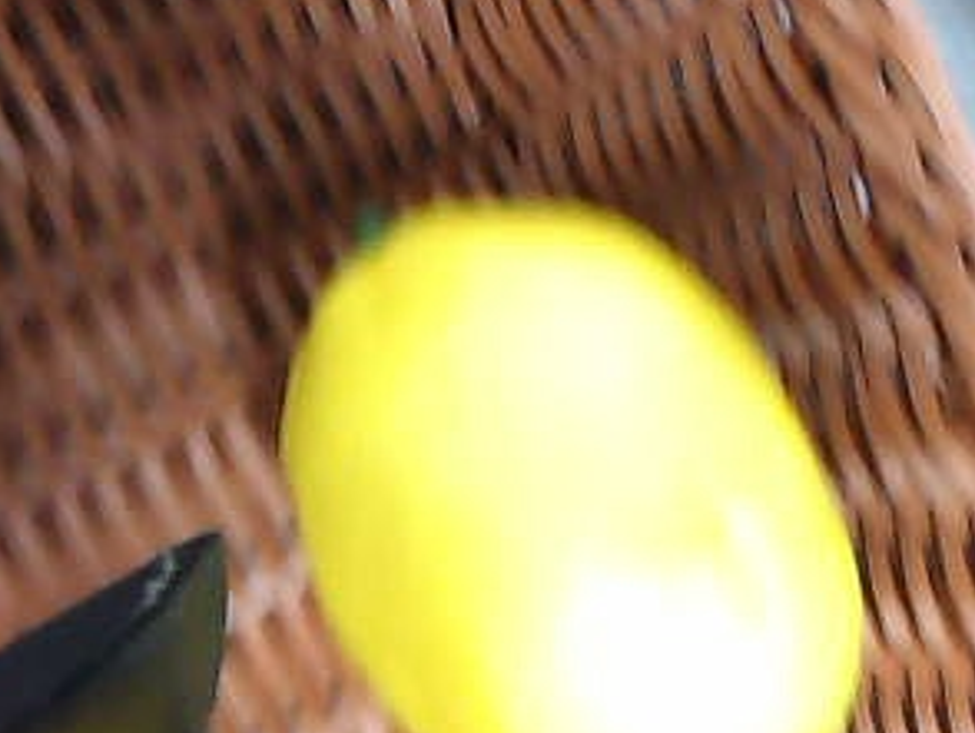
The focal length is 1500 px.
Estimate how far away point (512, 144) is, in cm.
20.7
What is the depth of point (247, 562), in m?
0.193
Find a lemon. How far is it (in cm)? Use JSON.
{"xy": [578, 532], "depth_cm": 15.2}
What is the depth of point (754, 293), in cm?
19.0
